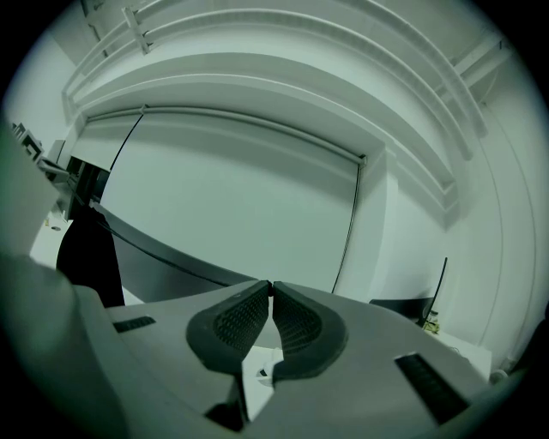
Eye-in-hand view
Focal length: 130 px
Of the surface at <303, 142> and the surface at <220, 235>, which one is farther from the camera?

The surface at <303, 142>

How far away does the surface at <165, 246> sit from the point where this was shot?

31.4cm

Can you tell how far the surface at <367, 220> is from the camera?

57.9cm

